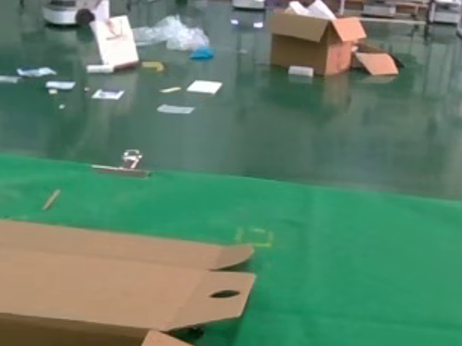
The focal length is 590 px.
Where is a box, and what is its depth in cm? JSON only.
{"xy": [316, 43], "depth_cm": 401.7}
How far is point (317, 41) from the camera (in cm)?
400.7
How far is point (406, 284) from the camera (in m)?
0.558
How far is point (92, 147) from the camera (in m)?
2.813
